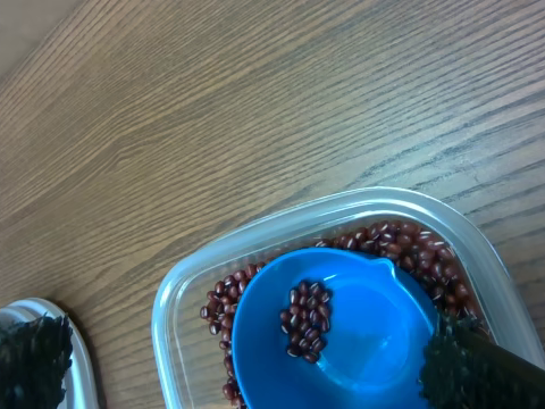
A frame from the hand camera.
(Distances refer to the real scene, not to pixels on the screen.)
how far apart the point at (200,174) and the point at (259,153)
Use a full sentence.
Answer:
The direct distance between the point at (200,174) and the point at (259,153) works out to 5.0 centimetres.
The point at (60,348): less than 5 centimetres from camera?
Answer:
no
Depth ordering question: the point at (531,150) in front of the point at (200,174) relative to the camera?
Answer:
yes
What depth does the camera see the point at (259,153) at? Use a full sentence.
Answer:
The point at (259,153) sits 24.7 centimetres from the camera.
